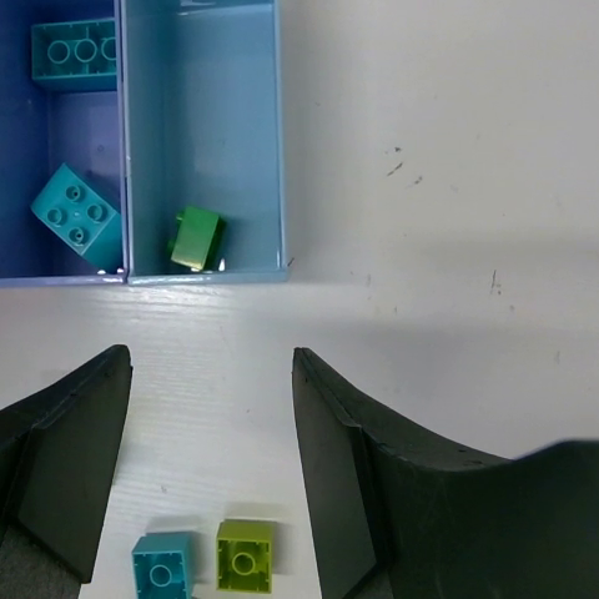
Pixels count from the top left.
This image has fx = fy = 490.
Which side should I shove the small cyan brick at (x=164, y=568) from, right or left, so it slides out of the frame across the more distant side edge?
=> Left.
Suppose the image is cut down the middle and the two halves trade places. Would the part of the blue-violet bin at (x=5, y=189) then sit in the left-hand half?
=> No.
